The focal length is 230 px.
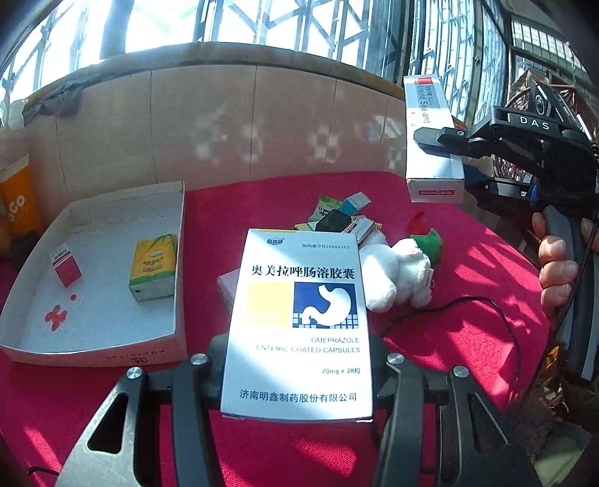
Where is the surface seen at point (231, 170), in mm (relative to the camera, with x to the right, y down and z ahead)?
(-133, -170, 440)

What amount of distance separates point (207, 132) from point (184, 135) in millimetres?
46

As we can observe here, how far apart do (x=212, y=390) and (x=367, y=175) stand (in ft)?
2.098

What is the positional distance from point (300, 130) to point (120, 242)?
41.9 cm

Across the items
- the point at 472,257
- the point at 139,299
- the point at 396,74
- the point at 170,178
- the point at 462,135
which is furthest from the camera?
the point at 396,74

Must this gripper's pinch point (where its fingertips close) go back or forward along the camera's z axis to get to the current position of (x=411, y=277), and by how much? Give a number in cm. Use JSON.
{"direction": "forward", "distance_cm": 7.8}

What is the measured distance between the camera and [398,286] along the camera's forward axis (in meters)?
0.209

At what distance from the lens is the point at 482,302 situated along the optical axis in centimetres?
23.8

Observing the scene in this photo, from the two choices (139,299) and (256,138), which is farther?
(256,138)

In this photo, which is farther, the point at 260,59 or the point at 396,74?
the point at 396,74

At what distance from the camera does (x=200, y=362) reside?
0.073 meters

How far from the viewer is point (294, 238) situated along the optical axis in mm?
99

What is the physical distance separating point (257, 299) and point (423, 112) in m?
0.205

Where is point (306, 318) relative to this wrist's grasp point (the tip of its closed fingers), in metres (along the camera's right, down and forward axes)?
(0.004, -0.012, -0.052)

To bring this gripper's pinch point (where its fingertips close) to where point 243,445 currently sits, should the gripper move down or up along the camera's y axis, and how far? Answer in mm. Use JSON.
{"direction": "down", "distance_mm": 96}

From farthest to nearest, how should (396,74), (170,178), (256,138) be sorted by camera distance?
(396,74)
(256,138)
(170,178)

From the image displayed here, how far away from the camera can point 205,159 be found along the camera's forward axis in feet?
1.302

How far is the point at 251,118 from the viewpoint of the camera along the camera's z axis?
1.292ft

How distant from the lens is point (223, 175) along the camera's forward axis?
0.437m

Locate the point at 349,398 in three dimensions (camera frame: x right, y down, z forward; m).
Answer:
(0.017, 0.046, 0.062)

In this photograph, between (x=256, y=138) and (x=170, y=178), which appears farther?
(x=256, y=138)

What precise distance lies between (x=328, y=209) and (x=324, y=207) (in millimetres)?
11

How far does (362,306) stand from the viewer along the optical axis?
3.22 inches

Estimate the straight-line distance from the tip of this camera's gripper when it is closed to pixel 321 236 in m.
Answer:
0.053

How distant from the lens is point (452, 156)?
0.126 meters

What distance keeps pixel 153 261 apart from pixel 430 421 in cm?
29.6

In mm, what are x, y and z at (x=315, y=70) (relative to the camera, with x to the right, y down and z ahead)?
(45, -435, 423)
